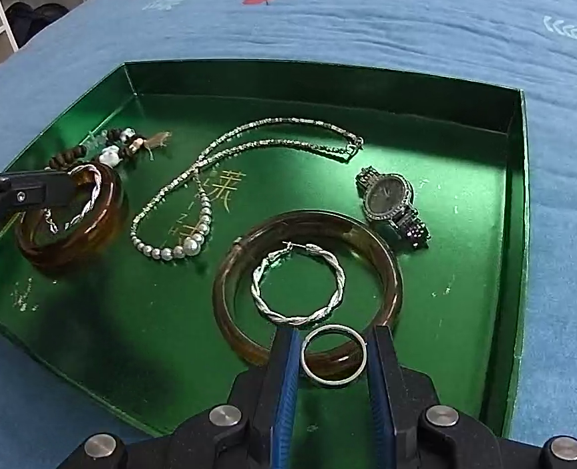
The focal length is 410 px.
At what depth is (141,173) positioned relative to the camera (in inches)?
9.68

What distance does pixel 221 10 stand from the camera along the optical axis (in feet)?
1.49

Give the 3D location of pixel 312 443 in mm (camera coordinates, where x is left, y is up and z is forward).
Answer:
(-7, -72, 130)

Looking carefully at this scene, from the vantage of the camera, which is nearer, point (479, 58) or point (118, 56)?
point (479, 58)

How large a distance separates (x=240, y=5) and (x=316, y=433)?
19.25 inches

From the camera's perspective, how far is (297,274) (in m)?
0.17

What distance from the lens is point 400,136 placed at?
0.23 m

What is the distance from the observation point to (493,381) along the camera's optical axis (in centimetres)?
12.2

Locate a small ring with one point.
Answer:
(334, 354)

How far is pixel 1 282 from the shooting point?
8.09 inches

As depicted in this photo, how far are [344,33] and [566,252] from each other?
11.31 inches

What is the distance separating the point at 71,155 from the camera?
241mm

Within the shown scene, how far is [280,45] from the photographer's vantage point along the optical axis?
0.35 metres

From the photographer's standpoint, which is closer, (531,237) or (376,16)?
(531,237)

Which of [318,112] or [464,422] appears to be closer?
[464,422]

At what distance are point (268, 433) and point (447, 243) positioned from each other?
5.22 inches

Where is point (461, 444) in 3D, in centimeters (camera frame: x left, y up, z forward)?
(-3.1, -4.0, 6.5)

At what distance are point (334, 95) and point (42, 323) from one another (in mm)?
216
